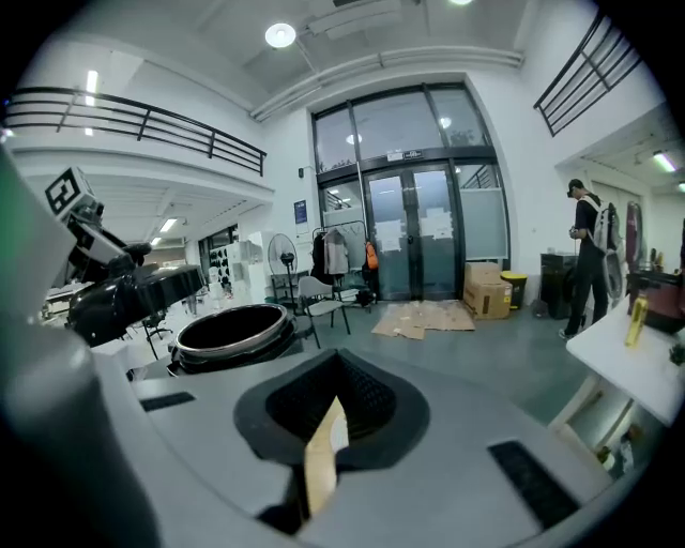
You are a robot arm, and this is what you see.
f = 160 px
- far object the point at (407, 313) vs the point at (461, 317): the point at (407, 313)
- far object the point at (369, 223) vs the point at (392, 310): the point at (369, 223)
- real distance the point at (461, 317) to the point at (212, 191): 4.32 metres
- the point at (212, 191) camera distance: 2.12 metres
